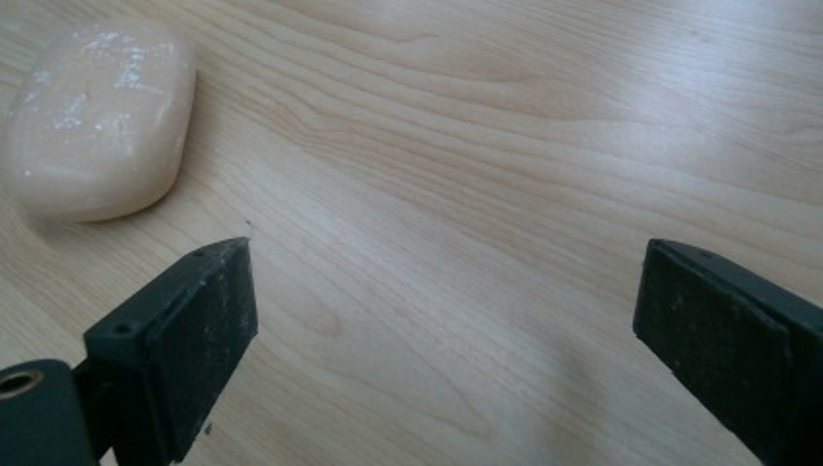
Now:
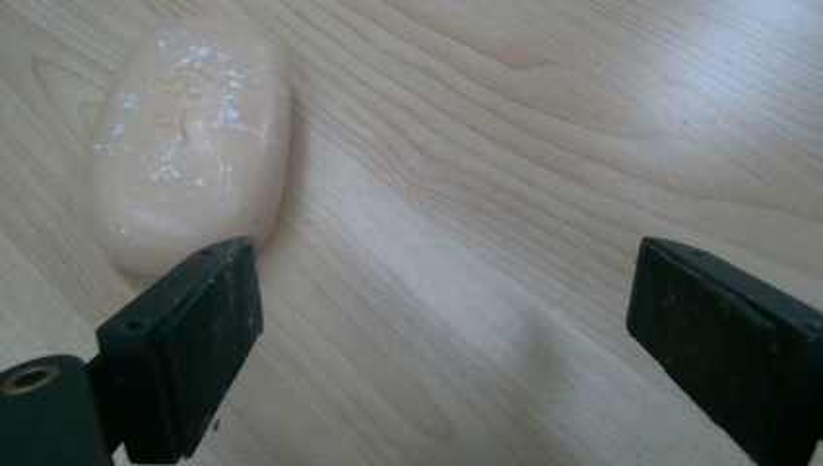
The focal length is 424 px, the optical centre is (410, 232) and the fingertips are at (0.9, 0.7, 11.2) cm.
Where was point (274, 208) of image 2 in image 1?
[173, 155]
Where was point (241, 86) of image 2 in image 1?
[143, 58]
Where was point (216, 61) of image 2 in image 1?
[121, 41]
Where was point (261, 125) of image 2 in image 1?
[159, 85]
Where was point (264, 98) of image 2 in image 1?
[164, 66]
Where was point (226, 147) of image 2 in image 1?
[125, 100]
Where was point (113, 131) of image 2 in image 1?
[25, 99]
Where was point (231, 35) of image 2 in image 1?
[137, 24]
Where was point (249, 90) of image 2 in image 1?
[150, 61]
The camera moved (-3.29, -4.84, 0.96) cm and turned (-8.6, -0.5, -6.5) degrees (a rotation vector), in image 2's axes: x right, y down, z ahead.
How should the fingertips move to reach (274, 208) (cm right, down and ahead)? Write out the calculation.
In image 1: (173, 155)
Lens distortion: small
With the camera's turn undone = (173, 155) rotated by (8.6, 0.5, 6.5) degrees = (182, 60)
Disparity in y = 60 − 208 = -148 px
Pixels from centre = 60 − 232 = -172 px
Depth = (focal length × move down − pixels from centre × move ahead) / disparity = (424 × (-4.84) − (-172) × 0.96) / (-148) = (-2052.16 − (-165.12)) / (-148) = -1887.04 / (-148) = 12.8 cm
Right of the camera = (x − centre x) × depth / focal length = (274 − 410) × 12.8 / 424 = -4.1 cm
Down from the camera = (y − centre y) × depth / focal length = (208 − 232) × 12.8 / 424 = -0.7 cm
From the fingertips = (right, down, depth) − fingertips = (-4.1, -0.7, 12.8) − (0.9, 0.7, 11.2) = (-5.0, -1.4, 1.6) cm
Between the fingers? no
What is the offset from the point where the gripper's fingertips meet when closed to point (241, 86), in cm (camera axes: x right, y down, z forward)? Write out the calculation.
In image 1: (143, 58)
Lens distortion: small
With the camera's turn undone = (143, 58) rotated by (8.6, 0.5, 6.5) degrees = (153, -53)
Disparity in y = -53 − 86 = -139 px
Pixels from centre = -53 − 232 = -285 px
Depth = (focal length × move down − pixels from centre × move ahead) / disparity = (424 × (-4.84) − (-285) × 0.96) / (-139) = (-2052.16 − (-273.6)) / (-139) = -1778.56 / (-139) = 12.8 cm
Right of the camera = (x − centre x) × depth / focal length = (241 − 410) × 12.8 / 424 = -5.1 cm
Down from the camera = (y − centre y) × depth / focal length = (86 − 232) × 12.8 / 424 = -4.4 cm
From the fingertips = (right, down, depth) − fingertips = (-5.1, -4.4, 12.8) − (0.9, 0.7, 11.2) = (-6.0, -5.1, 1.6) cm
Between the fingers? no
